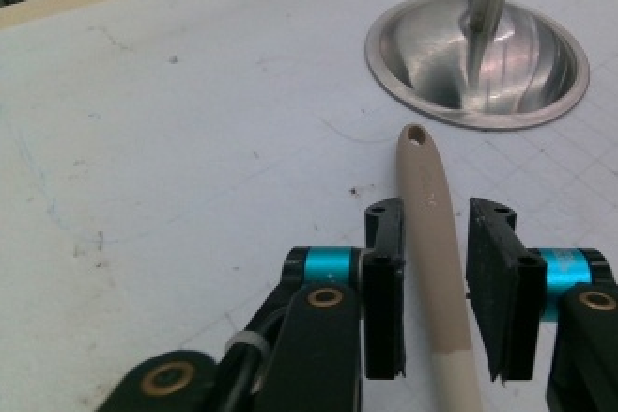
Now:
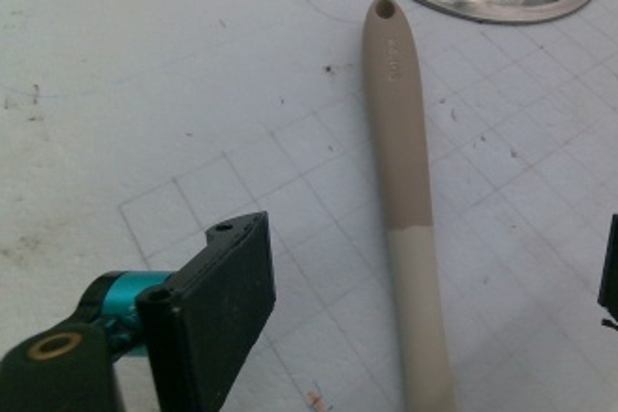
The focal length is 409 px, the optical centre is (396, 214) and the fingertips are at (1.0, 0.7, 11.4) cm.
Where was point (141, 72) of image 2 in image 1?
[189, 209]
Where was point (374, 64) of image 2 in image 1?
[410, 190]
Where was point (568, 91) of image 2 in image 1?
[571, 192]
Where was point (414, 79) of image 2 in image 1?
[446, 202]
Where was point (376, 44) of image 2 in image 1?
[411, 169]
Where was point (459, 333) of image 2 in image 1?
out of view
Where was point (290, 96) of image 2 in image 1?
[322, 222]
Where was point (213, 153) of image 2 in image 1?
[259, 285]
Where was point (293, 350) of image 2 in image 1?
out of view
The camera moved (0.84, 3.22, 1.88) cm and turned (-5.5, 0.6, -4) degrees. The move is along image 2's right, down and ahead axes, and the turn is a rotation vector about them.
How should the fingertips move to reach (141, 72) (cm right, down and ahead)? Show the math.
Match in image 1: (189, 209)
Lens distortion: small
Corrected for the turn = (189, 209) rotated by (5.5, -0.6, 4) degrees = (184, 155)
Shift in y = 155 − 72 = 83 px
Pixels from centre = 155 − 214 = -59 px
Depth = (focal length × move down − pixels from centre × move ahead) / shift = (409 × 3.22 − (-59) × 1.88) / 83 = (1316.98 − (-110.92)) / 83 = 1427.9 / 83 = 17.2 cm
Right of the camera = (x − centre x) × depth / focal length = (141 − 396) × 17.2 / 409 = -10.7 cm
Down from the camera = (y − centre y) × depth / focal length = (72 − 214) × 17.2 / 409 = -6.0 cm
From the fingertips = (right, down, depth) − fingertips = (-10.7, -6.0, 17.2) − (1.0, 0.7, 11.4) = (-11.7, -6.7, 5.8) cm
Between the fingers? no
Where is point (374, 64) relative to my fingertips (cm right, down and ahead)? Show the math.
Match in image 1: (410, 190)
Lens distortion: small
Corrected for the turn = (410, 190) rotated by (5.5, -0.6, 4) degrees = (409, 151)
Shift in y = 151 − 64 = 87 px
Pixels from centre = 151 − 214 = -63 px
Depth = (focal length × move down − pixels from centre × move ahead) / shift = (409 × 3.22 − (-63) × 1.88) / 87 = (1316.98 − (-118.44)) / 87 = 1435.42 / 87 = 16.5 cm
Right of the camera = (x − centre x) × depth / focal length = (374 − 396) × 16.5 / 409 = -0.9 cm
Down from the camera = (y − centre y) × depth / focal length = (64 − 214) × 16.5 / 409 = -6.1 cm
From the fingertips = (right, down, depth) − fingertips = (-0.9, -6.1, 16.5) − (1.0, 0.7, 11.4) = (-1.9, -6.8, 5.1) cm
Between the fingers? no
